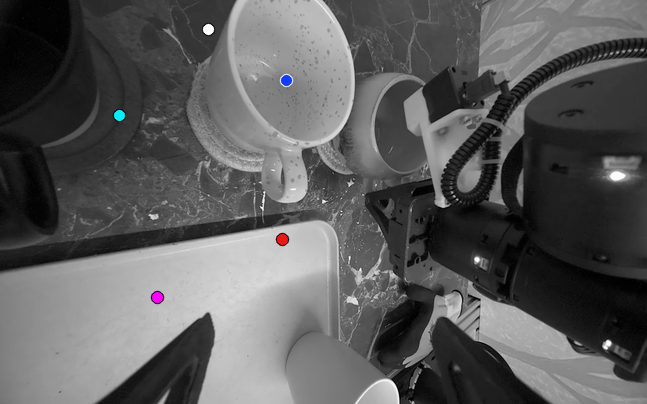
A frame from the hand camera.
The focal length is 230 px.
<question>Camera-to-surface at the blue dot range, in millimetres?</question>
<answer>The z-distance from the camera to the surface at the blue dot is 222 mm.</answer>
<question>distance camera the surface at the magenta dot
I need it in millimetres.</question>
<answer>The estimated depth of the surface at the magenta dot from the camera is 186 mm.</answer>
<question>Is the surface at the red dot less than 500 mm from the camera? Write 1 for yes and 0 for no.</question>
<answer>1</answer>
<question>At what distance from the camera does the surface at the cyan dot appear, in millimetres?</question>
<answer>The depth at the surface at the cyan dot is 160 mm.</answer>
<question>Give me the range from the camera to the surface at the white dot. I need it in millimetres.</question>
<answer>The surface at the white dot lies at roughly 198 mm from the camera.</answer>
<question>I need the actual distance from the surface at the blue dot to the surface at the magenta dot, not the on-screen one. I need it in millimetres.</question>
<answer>A straight line from the surface at the blue dot to the surface at the magenta dot would be 213 mm long.</answer>
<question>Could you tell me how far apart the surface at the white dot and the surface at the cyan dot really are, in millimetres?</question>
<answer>The surface at the cyan dot lies at a distance from the surface at the white dot of about 103 mm.</answer>
